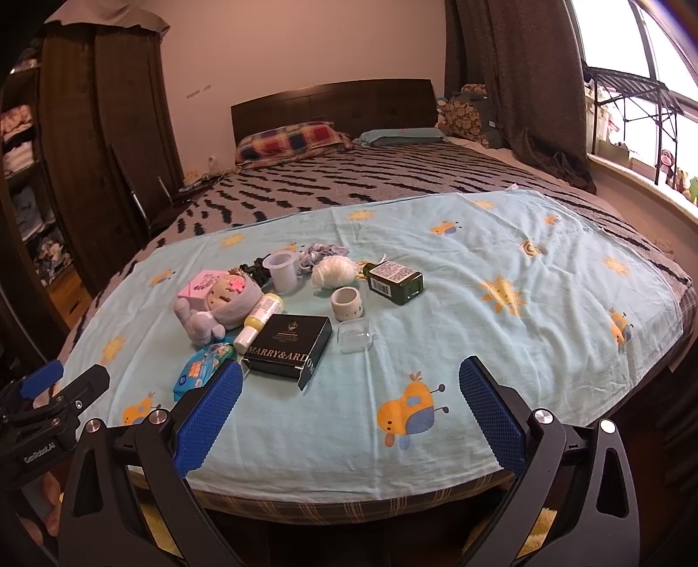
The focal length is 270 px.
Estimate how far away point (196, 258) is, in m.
0.513
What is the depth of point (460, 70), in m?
1.367
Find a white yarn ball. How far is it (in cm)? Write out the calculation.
Pixel: (333, 272)
Edge pixels: (312, 272), (358, 272)
Span in pixels = 358 − 312 = 46 px
True span ≈ 5.8 cm
Distance from the camera = focal length × true span ÷ span in pixels = 270 × 5.8 ÷ 46 = 34.0 cm
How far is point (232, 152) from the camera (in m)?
1.696
